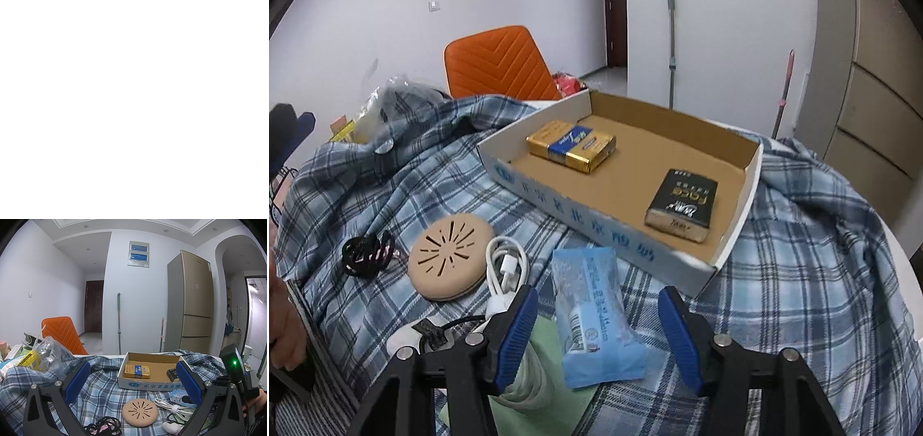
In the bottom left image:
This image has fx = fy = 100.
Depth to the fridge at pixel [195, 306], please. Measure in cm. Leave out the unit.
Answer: 100.1
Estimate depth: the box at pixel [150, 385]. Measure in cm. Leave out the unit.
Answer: 25.4
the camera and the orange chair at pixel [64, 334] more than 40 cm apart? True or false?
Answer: True
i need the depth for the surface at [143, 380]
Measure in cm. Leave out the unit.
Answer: 31.5
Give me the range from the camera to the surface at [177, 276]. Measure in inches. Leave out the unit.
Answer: 42.9
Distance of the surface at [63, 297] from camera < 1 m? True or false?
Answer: False
